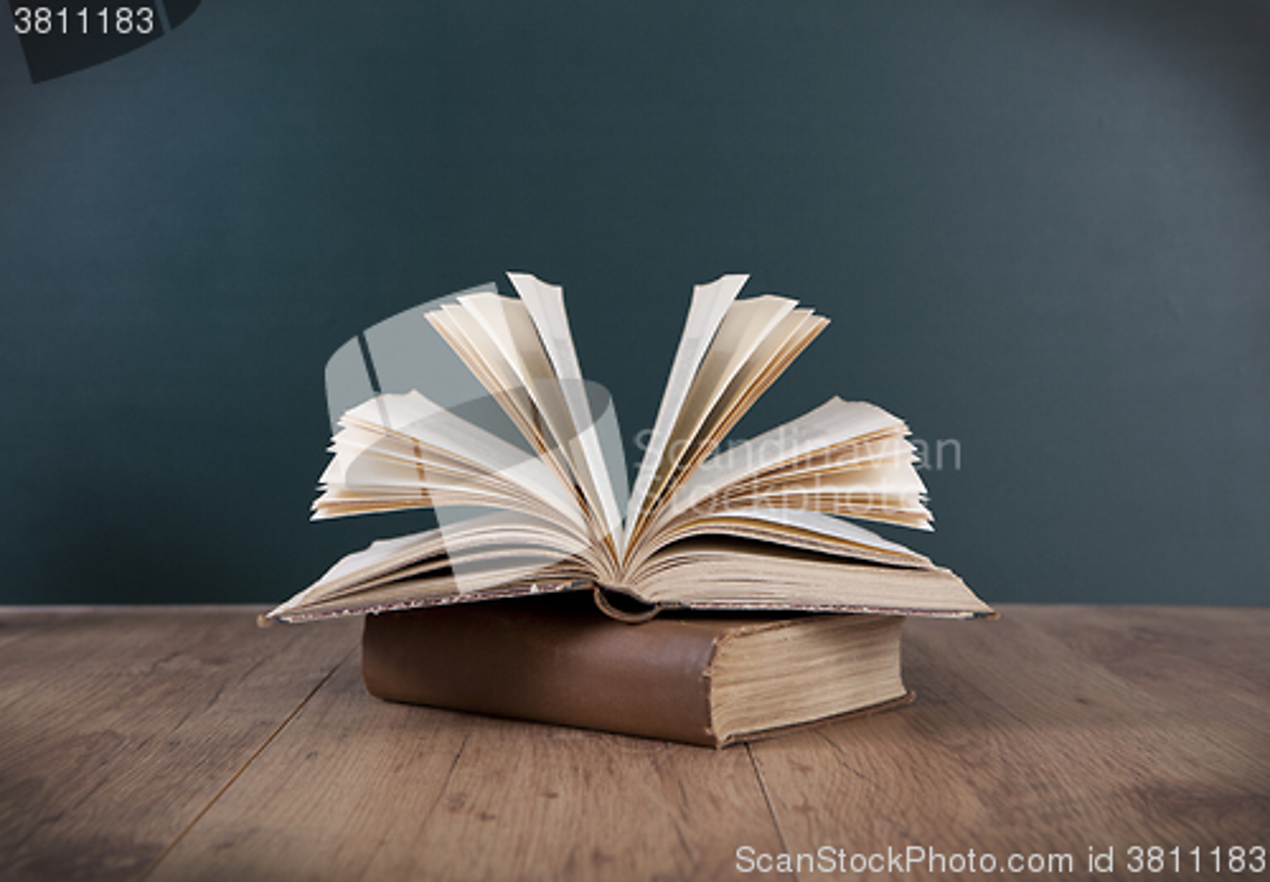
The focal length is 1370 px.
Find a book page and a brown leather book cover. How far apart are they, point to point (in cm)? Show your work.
Book page: at (681, 377), depth: about 56.2 cm
Brown leather book cover: at (554, 667), depth: about 54.5 cm
Difference in the image plane: about 12.7 cm
Depth difference = 56.2 - 54.5 = 1.7 cm
Total distance = sqrt(difference in the image plane^2 + depth difference^2) = sqrt(12.7^2 + 1.7^2) = 12.8 cm
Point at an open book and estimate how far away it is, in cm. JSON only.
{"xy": [669, 504], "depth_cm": 54.5}
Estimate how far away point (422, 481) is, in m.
0.562
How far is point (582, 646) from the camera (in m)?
0.541
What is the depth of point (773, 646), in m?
0.530
